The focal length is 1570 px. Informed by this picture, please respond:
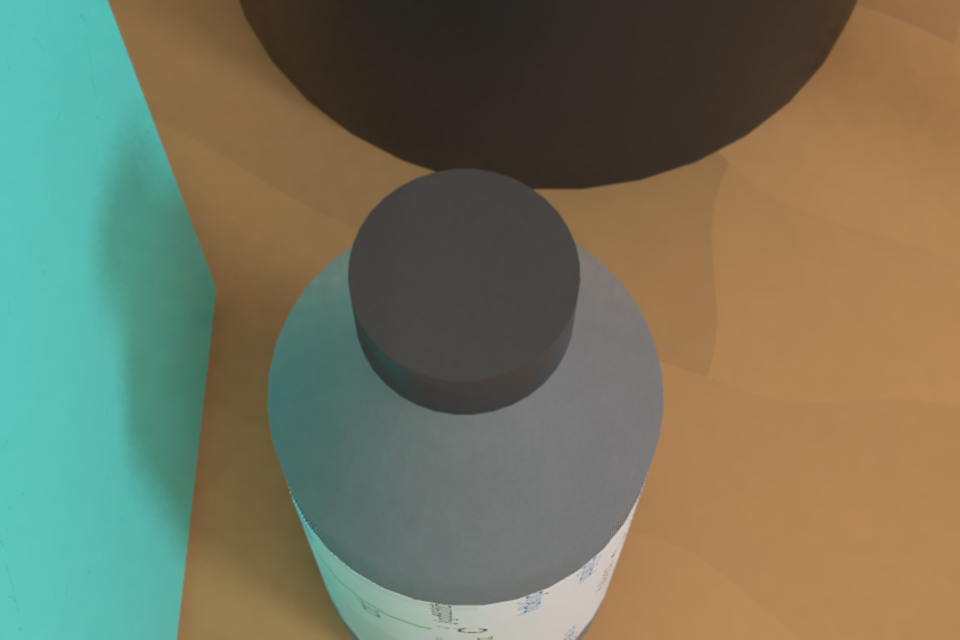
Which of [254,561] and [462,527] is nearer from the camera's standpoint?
[462,527]

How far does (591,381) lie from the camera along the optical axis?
22.3 cm

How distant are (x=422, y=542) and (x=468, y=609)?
0.082 feet

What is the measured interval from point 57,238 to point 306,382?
0.042 m

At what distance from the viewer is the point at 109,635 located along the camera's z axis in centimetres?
26.8

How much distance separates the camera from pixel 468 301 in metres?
0.200

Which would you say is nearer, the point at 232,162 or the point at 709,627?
the point at 709,627

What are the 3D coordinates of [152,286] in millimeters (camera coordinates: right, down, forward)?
(-61, -6, 291)

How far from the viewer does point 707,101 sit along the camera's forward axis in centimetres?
34.4

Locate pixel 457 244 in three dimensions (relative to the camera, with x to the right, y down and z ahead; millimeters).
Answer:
(-3, -10, 203)

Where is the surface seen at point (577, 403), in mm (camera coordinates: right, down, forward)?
(14, 12, 221)

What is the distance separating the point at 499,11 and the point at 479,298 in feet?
0.373

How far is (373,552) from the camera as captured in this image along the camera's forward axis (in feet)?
0.758

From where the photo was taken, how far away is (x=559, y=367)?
0.709 feet

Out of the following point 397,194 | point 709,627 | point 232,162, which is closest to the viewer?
point 397,194

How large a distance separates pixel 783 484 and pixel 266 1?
6.17 inches

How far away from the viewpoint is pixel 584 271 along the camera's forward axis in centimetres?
23.7

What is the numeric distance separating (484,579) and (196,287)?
128mm

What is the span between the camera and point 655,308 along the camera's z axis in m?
0.358

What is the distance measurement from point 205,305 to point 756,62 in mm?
131

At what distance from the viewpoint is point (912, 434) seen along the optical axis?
347mm

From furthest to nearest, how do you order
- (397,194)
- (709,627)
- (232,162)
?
(232,162), (709,627), (397,194)

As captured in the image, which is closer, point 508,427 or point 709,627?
point 508,427
